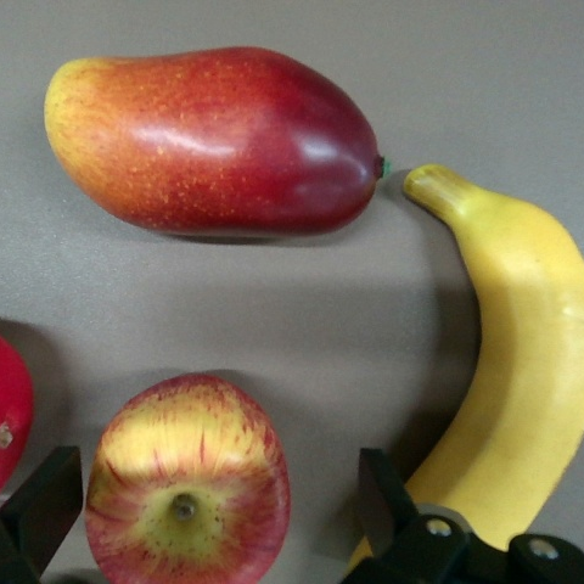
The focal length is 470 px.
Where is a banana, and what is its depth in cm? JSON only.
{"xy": [506, 449], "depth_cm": 17.3}
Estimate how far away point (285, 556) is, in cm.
20.8
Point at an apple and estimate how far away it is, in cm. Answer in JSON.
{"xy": [187, 493], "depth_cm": 14.6}
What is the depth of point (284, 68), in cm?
15.2
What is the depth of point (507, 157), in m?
0.208
